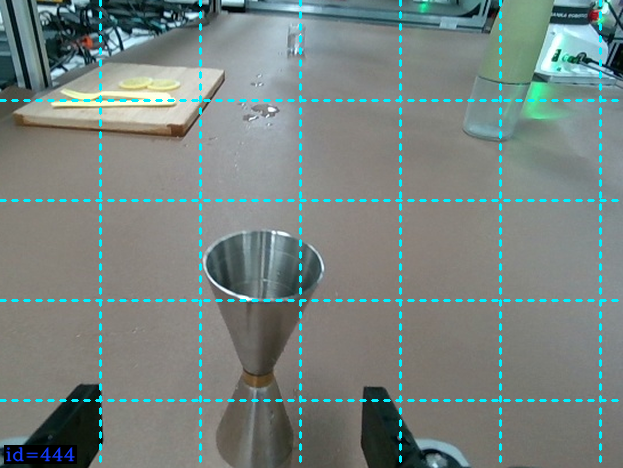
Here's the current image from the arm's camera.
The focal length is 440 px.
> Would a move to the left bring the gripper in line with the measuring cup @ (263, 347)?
nope
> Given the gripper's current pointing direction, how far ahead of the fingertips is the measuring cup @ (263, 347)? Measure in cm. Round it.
It's 2 centimetres.
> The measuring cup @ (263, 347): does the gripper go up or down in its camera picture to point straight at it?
Move up in the image.
